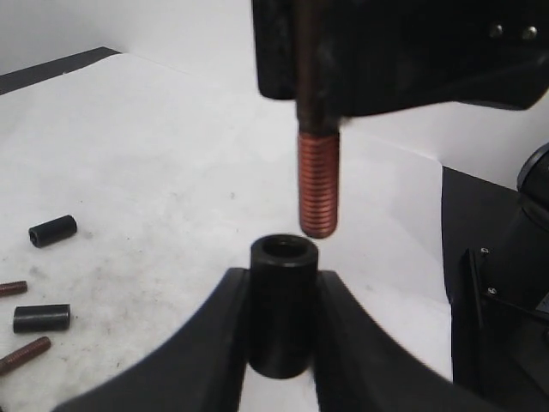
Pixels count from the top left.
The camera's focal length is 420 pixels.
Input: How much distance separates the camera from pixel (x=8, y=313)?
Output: About 12.1 in
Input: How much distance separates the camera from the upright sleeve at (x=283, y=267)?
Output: About 4.0 in
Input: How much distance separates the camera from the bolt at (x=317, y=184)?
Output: About 3.8 in
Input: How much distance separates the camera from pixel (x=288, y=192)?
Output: About 20.6 in
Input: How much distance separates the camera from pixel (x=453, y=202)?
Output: About 23.8 in
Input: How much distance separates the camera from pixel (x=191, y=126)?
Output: About 24.2 in
